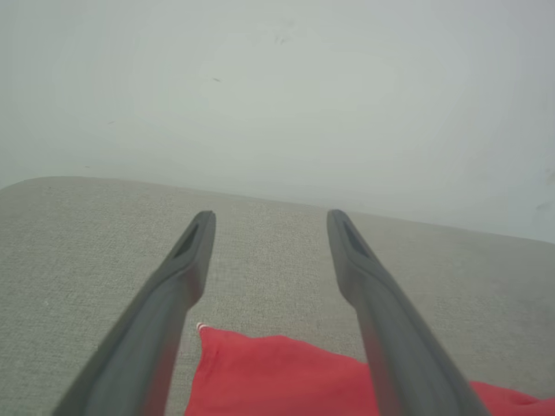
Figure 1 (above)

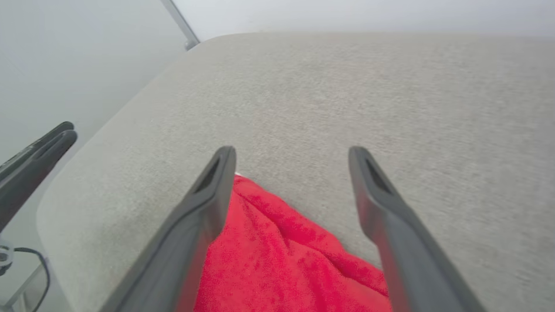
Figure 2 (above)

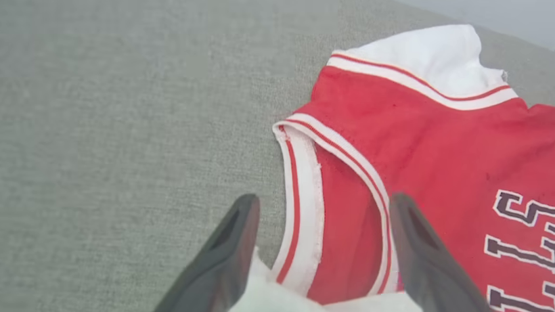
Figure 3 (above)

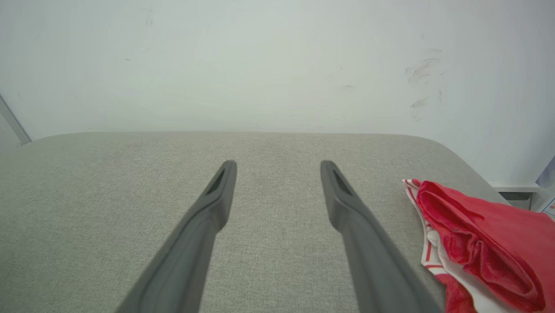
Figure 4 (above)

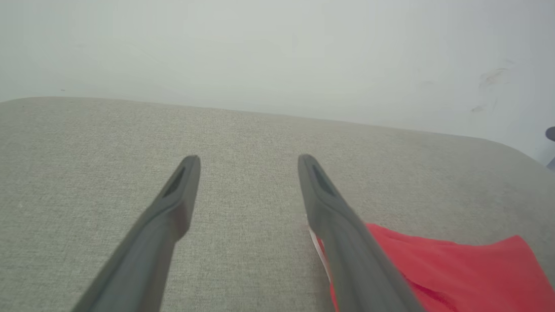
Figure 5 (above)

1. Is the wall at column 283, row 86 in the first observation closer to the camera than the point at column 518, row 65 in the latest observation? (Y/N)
Y
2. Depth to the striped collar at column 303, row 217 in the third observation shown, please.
18.8 centimeters
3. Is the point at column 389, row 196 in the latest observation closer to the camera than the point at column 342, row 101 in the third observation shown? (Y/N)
N
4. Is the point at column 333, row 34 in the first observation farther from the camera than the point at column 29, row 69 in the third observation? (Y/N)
Y
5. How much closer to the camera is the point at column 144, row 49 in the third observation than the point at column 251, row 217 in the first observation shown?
16.4 centimeters
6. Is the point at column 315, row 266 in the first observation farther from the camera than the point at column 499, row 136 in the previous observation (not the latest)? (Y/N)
N
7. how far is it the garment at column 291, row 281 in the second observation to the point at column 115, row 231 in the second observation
23.9 centimeters
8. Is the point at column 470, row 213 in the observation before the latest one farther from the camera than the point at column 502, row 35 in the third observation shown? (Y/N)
N
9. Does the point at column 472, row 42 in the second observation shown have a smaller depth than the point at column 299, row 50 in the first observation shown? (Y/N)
Y
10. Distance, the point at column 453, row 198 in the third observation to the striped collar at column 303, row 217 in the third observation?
10.4 centimeters
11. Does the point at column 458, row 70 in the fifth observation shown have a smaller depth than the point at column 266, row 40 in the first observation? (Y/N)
N
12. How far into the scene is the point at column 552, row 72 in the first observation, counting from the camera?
54.8 centimeters
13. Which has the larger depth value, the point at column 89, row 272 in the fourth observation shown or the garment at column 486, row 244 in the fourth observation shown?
the point at column 89, row 272 in the fourth observation shown
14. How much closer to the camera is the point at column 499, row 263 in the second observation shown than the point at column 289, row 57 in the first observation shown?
35.8 centimeters
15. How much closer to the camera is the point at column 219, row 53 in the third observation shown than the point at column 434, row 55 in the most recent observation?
36.6 centimeters
